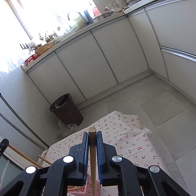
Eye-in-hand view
[request] what is distance of the basket at 86,191 to the camera
Options: 27 cm | 46 cm
[reply] 27 cm
[request] The point at 36,132 closer than the chopstick at 93,164?
Options: Yes | No
[reply] No
[request] Measure the straight-line distance from the chopstick at 93,164 to the point at 36,132.
Options: 96 cm | 148 cm | 354 cm | 229 cm
[reply] 96 cm
